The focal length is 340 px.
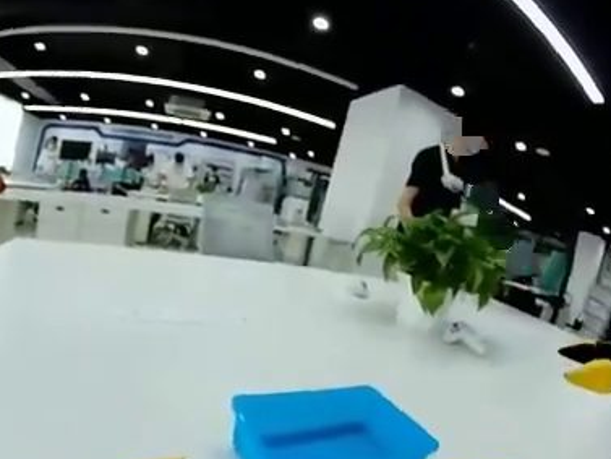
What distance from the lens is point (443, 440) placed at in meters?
0.340

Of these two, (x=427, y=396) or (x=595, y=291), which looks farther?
(x=595, y=291)

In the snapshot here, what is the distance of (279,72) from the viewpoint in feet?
13.286

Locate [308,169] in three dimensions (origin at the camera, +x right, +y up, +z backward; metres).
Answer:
(0.047, 0.937, -5.286)

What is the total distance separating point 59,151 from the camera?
4283mm

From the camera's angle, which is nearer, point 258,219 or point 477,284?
point 477,284

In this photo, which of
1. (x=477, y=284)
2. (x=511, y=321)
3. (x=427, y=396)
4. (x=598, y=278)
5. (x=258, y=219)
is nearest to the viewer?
(x=427, y=396)

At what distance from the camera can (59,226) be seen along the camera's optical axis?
6.983 ft

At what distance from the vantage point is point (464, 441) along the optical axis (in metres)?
0.339

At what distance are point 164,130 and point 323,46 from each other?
2.962 metres

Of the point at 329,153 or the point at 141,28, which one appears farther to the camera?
the point at 329,153

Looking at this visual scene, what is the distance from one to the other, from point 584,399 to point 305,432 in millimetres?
686

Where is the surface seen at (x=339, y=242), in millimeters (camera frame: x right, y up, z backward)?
(317, -120, -3190)

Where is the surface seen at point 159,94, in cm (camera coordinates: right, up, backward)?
(-226.9, 222.3, -480.9)

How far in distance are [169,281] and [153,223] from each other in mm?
4143

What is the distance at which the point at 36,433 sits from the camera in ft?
0.651

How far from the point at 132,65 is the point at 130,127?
1.164 m

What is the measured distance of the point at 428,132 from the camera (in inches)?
125.25

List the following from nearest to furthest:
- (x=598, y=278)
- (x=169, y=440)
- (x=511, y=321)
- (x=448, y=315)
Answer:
(x=169, y=440)
(x=448, y=315)
(x=511, y=321)
(x=598, y=278)

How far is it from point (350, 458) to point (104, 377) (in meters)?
0.296

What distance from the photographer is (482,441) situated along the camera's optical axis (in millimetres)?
341

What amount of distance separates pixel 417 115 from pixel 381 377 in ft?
10.262

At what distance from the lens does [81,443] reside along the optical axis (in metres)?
0.213
